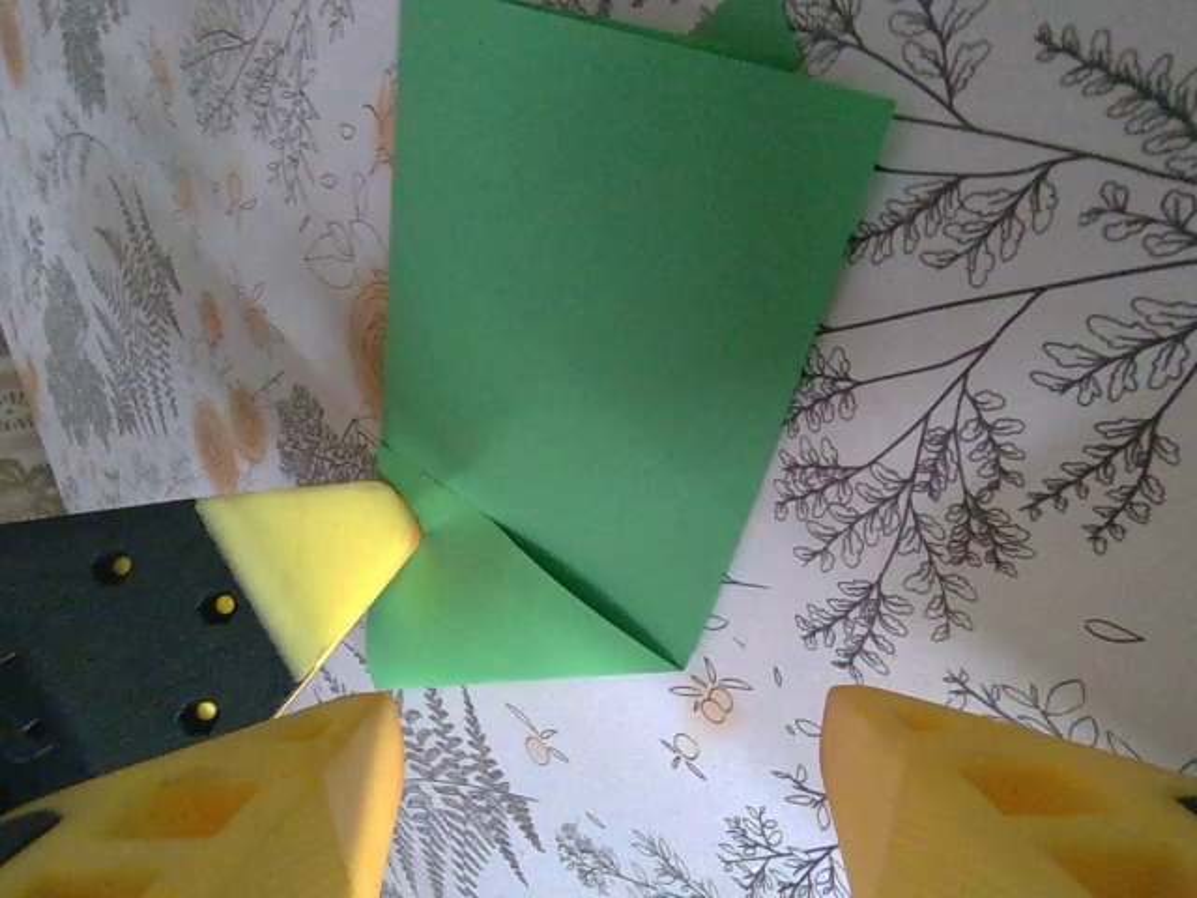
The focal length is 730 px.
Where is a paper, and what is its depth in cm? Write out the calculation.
Position in the image: (608, 304)
Edges: (613, 671), (647, 36)
Size in pixels = √((647 - 613)² + (671 - 36)²) = 636 px
Actual size ≈ 11.5 cm
Distance = focal length · actual size / size in pixels = 730 · 11.5 / 636 = 13.2 cm
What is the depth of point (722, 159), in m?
0.107
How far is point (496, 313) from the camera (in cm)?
14.8
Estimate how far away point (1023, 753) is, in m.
0.071
